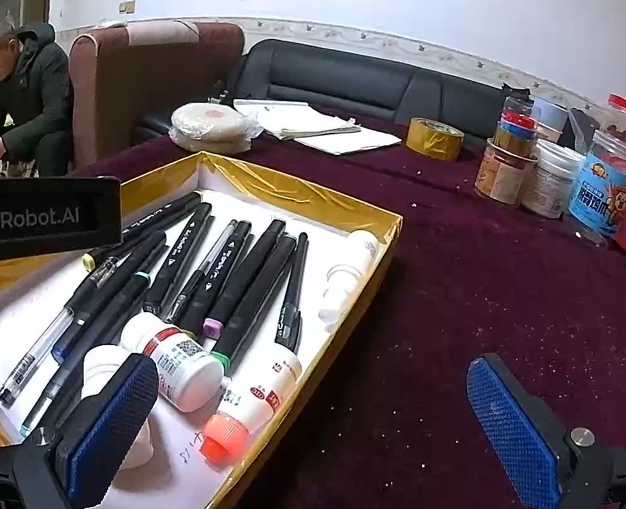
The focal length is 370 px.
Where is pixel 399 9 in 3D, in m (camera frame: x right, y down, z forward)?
(0.420, -1.174, 1.449)

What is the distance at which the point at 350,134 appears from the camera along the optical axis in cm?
64.0

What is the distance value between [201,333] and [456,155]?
583 mm

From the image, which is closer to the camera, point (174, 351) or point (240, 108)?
point (174, 351)

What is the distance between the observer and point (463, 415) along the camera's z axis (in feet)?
0.66

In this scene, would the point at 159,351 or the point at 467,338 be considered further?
the point at 467,338

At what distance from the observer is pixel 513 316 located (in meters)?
0.29

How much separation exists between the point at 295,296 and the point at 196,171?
7.95 inches

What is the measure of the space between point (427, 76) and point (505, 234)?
1300 mm

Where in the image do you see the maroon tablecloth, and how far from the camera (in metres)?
(516,302), 0.304 metres

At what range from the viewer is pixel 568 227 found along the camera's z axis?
47.5 cm

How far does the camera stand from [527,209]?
49.6 centimetres

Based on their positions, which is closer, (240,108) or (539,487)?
(539,487)

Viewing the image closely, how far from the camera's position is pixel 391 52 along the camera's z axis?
5.151ft

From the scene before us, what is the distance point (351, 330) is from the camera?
0.742 feet

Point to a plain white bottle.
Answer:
(103, 368)

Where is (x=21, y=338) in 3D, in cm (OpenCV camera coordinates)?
(-19.3, 5.6, 18.3)

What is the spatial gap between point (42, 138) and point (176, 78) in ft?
2.10

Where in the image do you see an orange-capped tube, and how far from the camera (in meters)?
(241,416), 0.159 meters

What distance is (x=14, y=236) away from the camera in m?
0.07
